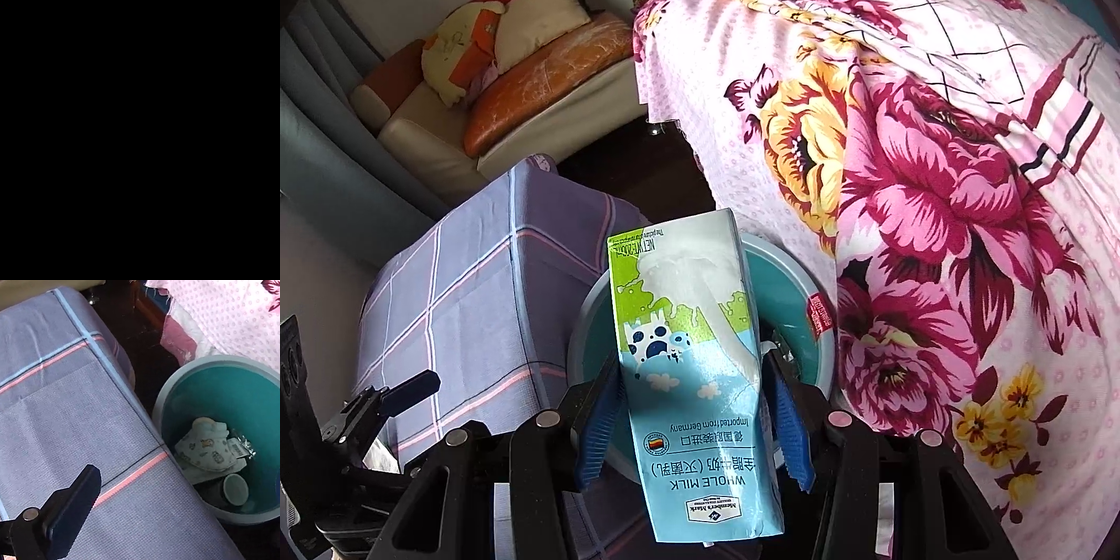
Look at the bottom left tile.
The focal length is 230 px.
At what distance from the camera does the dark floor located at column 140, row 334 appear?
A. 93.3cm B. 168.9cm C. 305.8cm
A
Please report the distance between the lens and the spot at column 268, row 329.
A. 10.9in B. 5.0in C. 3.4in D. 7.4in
A
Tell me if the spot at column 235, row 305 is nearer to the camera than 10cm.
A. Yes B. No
B
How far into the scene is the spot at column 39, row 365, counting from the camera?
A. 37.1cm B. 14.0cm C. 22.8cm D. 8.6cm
C
